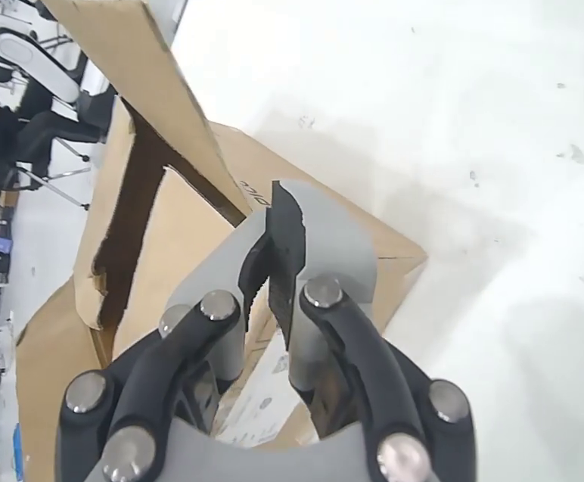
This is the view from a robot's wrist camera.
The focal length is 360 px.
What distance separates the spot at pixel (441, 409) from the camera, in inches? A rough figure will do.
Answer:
3
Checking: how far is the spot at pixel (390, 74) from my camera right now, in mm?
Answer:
315
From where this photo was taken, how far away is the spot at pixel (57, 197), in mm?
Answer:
3100
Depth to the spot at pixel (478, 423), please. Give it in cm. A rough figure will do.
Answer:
26
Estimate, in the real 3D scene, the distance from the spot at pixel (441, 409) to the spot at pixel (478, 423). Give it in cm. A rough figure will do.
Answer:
23
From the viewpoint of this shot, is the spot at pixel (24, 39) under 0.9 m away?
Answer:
No.
